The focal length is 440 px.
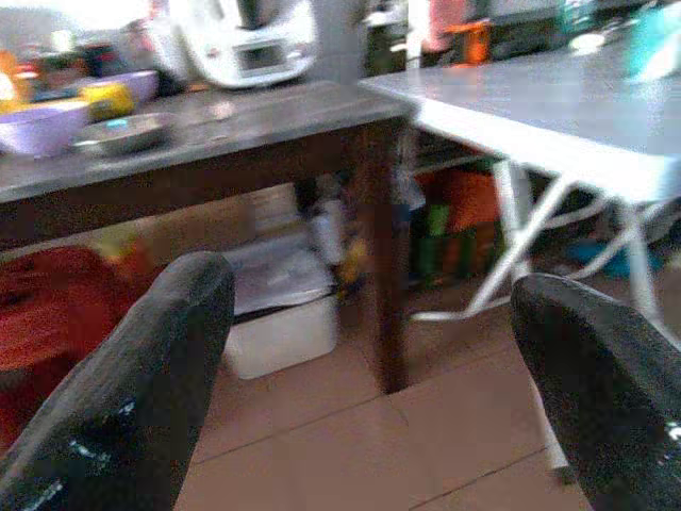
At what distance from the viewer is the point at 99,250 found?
1061mm

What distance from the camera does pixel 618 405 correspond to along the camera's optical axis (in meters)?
0.066

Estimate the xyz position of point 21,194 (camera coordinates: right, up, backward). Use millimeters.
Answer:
(-411, 79, -547)

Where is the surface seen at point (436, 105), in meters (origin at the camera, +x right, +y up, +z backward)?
(0.151, 0.239, -0.682)

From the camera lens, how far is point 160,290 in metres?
0.080

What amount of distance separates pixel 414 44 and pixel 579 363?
3.377ft

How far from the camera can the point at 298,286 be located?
1.042 m

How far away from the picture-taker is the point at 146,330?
6.8 cm

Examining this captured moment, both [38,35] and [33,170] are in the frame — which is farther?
[38,35]

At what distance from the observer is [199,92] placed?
3.199ft

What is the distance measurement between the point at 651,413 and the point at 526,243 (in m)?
0.840

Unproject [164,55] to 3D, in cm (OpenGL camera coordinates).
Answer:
(-42.9, 48.3, -102.8)

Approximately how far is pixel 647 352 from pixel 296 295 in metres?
0.976

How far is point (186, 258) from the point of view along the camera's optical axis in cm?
9.5

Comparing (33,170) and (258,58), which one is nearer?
(33,170)

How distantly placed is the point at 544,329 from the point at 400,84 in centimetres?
83.2

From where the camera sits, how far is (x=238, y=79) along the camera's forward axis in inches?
35.78

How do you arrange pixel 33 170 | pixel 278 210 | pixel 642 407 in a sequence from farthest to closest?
pixel 278 210
pixel 33 170
pixel 642 407

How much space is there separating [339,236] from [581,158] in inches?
30.13

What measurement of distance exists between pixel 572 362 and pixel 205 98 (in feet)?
3.134

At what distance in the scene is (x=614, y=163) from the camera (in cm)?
41.8

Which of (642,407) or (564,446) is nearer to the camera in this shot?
(642,407)

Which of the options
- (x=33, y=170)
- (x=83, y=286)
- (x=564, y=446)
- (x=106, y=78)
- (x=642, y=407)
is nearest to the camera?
(x=642, y=407)
